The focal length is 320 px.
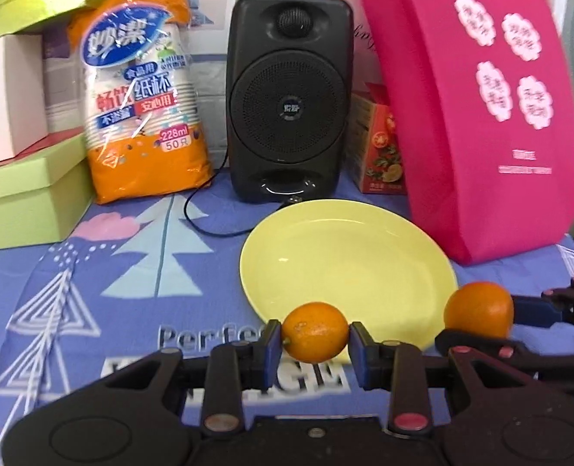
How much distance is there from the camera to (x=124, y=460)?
4.4 centimetres

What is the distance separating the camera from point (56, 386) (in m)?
0.164

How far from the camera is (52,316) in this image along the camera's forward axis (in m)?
0.211

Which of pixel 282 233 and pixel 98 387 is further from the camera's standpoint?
pixel 282 233

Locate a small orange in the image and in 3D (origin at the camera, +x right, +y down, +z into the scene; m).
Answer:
[315,332], at (0.012, 0.043, 0.134)

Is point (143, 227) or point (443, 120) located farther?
point (143, 227)

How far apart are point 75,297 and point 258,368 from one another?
0.219 m

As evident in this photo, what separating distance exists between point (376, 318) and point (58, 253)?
1.006 feet

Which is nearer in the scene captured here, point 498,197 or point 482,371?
point 482,371

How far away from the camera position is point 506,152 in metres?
0.287

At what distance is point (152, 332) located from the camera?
0.216 meters

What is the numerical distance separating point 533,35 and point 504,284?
0.349 m

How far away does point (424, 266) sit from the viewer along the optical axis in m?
0.278

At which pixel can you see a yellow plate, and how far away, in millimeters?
(346, 258), 290 millimeters

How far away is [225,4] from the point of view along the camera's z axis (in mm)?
327

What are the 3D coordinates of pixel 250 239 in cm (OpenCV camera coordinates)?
(-3.1, 0.5, 27.6)

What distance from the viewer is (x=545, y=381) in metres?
0.088

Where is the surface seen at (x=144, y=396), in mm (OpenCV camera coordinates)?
(-35, 38, 64)

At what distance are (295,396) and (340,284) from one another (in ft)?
0.350
